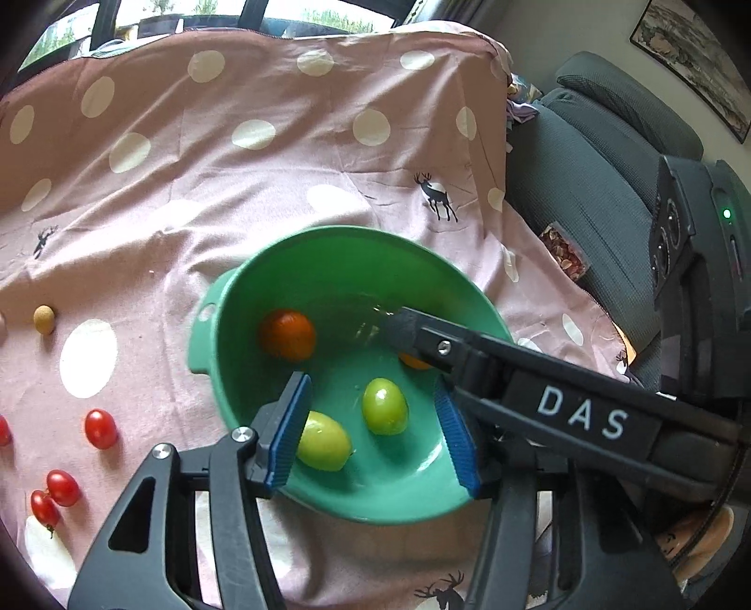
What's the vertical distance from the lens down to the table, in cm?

roughly 20.2 cm

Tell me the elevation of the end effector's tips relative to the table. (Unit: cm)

roughly 8.6 cm

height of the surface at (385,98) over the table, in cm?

roughly 11.6 cm

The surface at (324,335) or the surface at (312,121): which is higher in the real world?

the surface at (312,121)

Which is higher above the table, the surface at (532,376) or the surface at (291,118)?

the surface at (532,376)

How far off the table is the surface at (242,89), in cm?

roughly 8.4 cm

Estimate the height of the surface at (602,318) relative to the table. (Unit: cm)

roughly 1.7 cm

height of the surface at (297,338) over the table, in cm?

roughly 3.2 cm

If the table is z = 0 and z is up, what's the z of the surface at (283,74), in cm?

roughly 11.3 cm

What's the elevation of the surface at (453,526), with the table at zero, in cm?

roughly 0.0 cm

